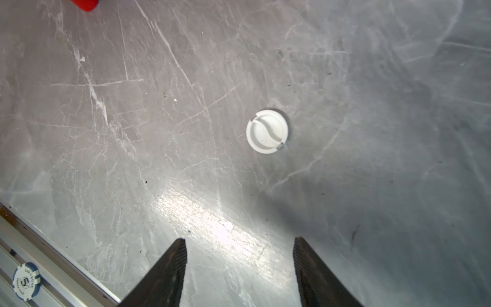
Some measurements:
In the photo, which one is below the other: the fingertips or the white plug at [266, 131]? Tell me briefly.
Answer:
In the photo, the fingertips are below the white plug at [266, 131].
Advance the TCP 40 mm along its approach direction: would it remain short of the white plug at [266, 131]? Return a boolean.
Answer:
true
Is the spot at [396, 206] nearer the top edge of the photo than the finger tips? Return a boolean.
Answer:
True.
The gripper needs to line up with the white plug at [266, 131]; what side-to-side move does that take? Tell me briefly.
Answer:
Close to 23 mm to the right.
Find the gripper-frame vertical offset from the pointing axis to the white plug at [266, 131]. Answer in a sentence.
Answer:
The white plug at [266, 131] is 33 mm up.
